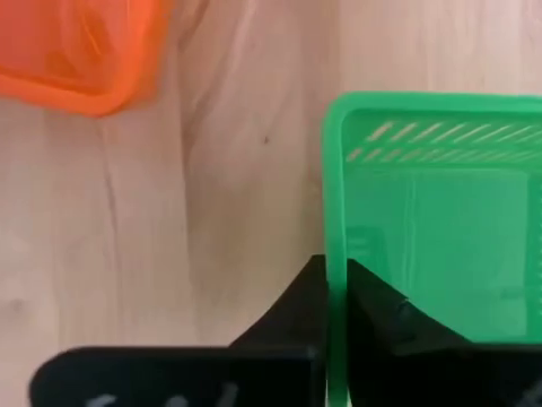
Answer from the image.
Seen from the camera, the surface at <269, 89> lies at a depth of 13.8 cm.
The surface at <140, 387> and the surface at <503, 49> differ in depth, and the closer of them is the surface at <140, 387>.
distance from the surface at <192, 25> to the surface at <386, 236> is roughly 10.8 cm
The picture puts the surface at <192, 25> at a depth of 13.6 cm.
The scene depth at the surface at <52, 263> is 13.4 cm.
